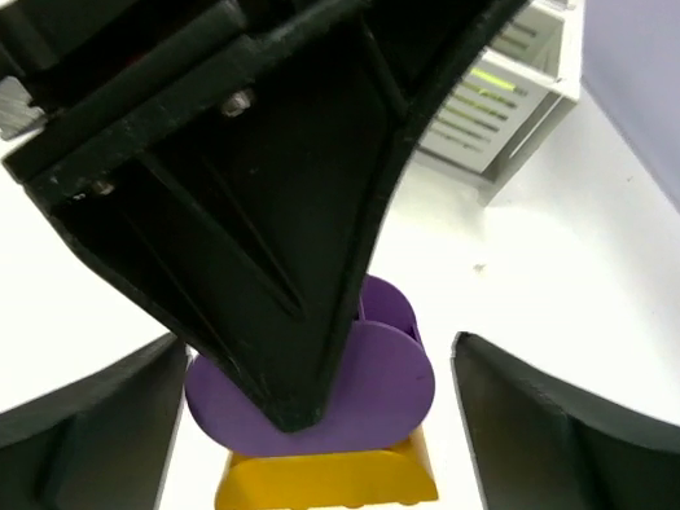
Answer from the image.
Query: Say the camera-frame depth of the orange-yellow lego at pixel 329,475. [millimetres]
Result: 135 millimetres
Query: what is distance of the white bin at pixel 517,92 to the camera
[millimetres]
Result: 371 millimetres
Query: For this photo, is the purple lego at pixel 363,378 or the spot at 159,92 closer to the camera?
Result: The spot at 159,92
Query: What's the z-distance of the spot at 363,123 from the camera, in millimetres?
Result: 88 millimetres
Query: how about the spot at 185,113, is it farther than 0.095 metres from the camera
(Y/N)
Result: N
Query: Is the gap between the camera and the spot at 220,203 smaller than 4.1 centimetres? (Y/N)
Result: N
